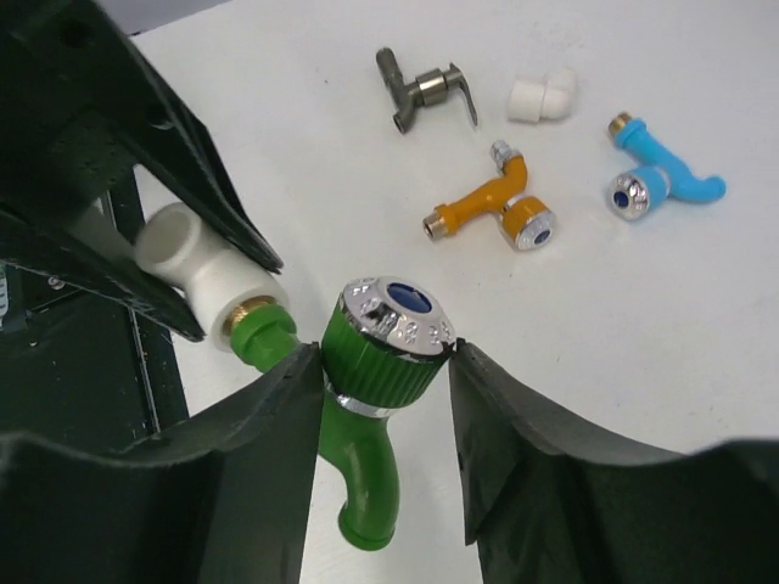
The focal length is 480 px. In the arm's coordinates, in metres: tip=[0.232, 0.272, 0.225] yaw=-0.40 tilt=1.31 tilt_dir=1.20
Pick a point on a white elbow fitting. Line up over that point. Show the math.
White elbow fitting: at (548, 97)
Going straight down, the gripper lands at: (386, 353)
Gap right in the picture: about 0.124 m
Gap up in the picture: about 0.292 m
Picture right, in the arm's axes = (cos(yaw), sin(yaw)) = (cos(-0.40), sin(-0.40)) = (0.921, -0.389)
Picture up, in the arm's axes = (-sin(yaw), cos(yaw)) = (0.389, 0.921)
Move = gap right * picture right + gap up * picture up = 0.124 * (0.921, -0.389) + 0.292 * (0.389, 0.921) = (0.228, 0.221) m
Goal = tip + move = (0.232, 0.272) + (0.228, 0.221) = (0.460, 0.493) m
Length of the move = sqrt(0.228^2 + 0.221^2) = 0.318 m
Lined up before moving (within 0.02 m)? 0.318 >= 0.02, so no
